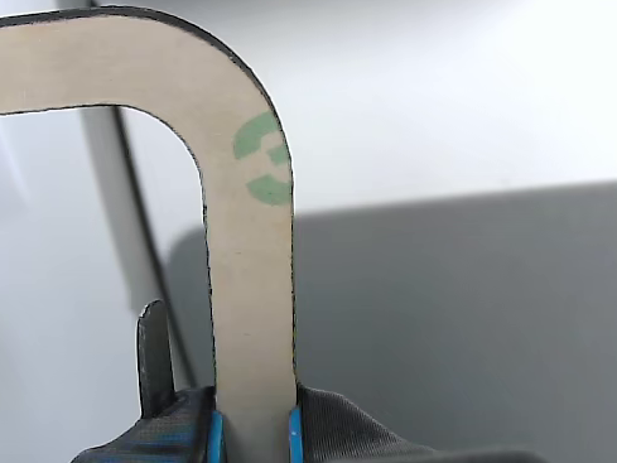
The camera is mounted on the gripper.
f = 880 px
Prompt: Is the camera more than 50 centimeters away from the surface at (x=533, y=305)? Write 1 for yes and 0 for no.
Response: 0

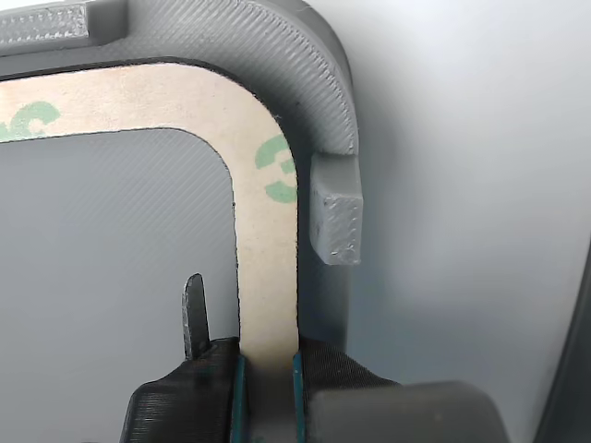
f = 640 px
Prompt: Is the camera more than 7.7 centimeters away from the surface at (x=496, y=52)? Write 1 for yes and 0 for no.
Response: 1

